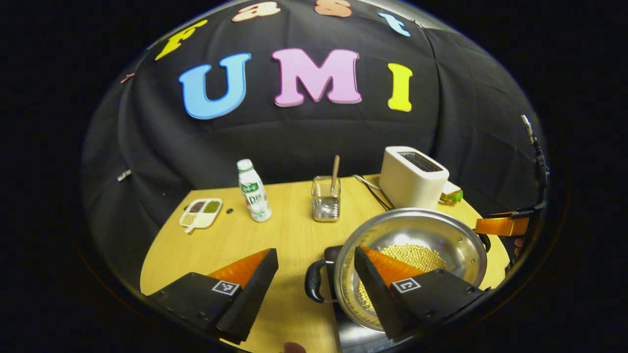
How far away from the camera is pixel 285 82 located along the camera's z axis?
0.510 meters

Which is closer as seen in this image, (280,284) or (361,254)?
(361,254)

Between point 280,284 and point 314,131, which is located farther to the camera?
point 314,131

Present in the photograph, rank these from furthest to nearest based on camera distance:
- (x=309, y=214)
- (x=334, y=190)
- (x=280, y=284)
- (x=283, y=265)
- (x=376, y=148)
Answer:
1. (x=376, y=148)
2. (x=309, y=214)
3. (x=334, y=190)
4. (x=283, y=265)
5. (x=280, y=284)

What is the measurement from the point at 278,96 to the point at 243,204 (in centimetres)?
49.8

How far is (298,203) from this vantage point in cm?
51.6

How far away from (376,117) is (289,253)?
69.6cm

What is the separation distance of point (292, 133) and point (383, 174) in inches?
16.22

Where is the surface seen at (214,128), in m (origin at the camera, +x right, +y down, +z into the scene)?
(-0.427, -0.252, 0.543)

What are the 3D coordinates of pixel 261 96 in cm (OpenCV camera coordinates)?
(-20.8, -37.8, 52.5)

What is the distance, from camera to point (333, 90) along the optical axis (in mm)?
554

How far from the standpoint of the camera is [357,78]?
52.2 cm

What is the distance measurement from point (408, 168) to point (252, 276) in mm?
406

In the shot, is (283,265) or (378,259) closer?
(378,259)

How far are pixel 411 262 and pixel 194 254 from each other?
1.754ft

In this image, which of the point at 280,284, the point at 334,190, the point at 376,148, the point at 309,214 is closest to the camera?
the point at 280,284

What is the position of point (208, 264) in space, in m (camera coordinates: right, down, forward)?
(-0.274, 0.250, 0.282)

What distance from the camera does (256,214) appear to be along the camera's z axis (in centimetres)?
42.3

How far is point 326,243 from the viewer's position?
1.165ft

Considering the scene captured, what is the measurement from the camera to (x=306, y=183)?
2.107ft

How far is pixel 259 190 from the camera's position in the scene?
395 mm

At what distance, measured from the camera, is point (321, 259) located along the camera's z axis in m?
0.311

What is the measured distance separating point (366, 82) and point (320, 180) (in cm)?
52.8
